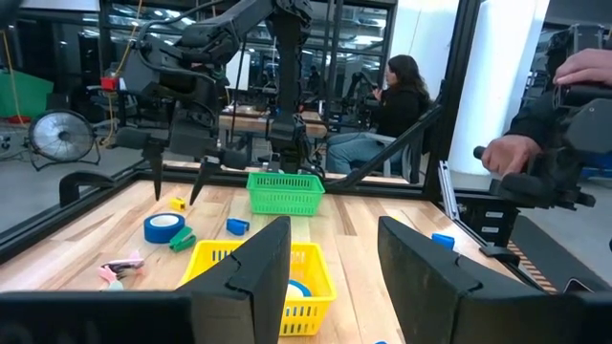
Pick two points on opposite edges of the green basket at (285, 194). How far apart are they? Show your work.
Real size: about 14.0 cm
Opposite edges: (249, 192), (321, 195)
Size in pixels = sqrt((321 - 249)^2 + (195 - 192)^2) = 72 px
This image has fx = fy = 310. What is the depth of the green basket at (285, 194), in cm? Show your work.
Depth = focal length * real size / size in pixels = 310 * 14.0 / 72 = 60.3 cm
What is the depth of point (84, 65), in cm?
439.7
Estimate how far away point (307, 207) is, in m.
0.615
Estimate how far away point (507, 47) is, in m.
3.382
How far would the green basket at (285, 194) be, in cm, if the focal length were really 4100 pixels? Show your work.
Depth = focal length * real size / size in pixels = 4100 * 14.0 / 72 = 797.2 cm
